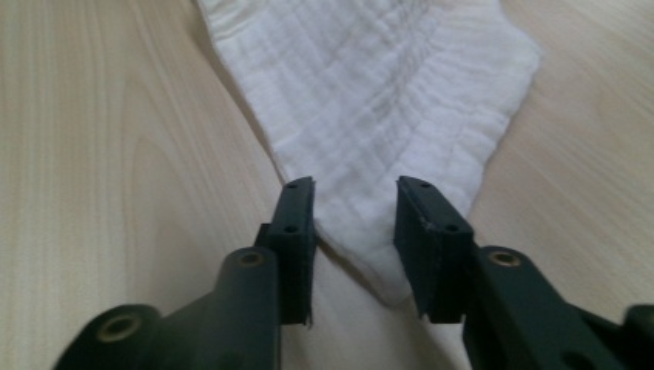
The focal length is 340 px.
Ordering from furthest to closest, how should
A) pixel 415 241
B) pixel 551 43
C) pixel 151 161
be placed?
pixel 551 43, pixel 151 161, pixel 415 241

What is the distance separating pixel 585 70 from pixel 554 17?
4.0cm

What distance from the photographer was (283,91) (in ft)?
0.451

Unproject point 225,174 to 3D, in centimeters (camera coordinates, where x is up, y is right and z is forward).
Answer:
(0.4, -3.8, 12.7)

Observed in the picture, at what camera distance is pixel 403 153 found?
0.110 m

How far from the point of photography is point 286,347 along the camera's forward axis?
0.312ft

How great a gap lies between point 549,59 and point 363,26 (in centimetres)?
8.8

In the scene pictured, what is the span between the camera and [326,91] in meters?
0.132

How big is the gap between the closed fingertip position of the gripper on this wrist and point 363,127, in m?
0.026

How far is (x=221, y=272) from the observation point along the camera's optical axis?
0.211 ft

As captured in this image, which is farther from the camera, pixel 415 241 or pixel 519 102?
pixel 519 102

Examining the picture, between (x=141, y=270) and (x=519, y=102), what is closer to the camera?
(x=141, y=270)

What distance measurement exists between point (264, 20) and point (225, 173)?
83 mm

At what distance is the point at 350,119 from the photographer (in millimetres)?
116

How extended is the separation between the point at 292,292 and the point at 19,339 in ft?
0.300

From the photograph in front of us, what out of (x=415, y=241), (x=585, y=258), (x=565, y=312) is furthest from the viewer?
(x=585, y=258)

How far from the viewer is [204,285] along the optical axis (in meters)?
0.105

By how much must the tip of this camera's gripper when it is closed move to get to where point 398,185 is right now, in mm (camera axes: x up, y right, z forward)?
(6, 11, -21)

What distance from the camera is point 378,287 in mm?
92

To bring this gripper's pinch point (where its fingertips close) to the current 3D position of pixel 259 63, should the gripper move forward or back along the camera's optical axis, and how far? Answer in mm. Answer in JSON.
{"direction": "forward", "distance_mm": 38}

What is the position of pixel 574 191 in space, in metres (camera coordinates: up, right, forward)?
(-0.003, 0.088, 0.117)

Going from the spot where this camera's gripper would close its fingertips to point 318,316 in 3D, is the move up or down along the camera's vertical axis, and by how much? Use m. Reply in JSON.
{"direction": "down", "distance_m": 0.033}

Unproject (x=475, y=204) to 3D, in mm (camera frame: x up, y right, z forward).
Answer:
(-6, 49, 109)

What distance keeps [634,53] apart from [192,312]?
0.209 metres

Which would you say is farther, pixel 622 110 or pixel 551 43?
pixel 551 43

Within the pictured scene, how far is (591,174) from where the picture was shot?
121mm

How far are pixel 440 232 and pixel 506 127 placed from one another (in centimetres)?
8.7
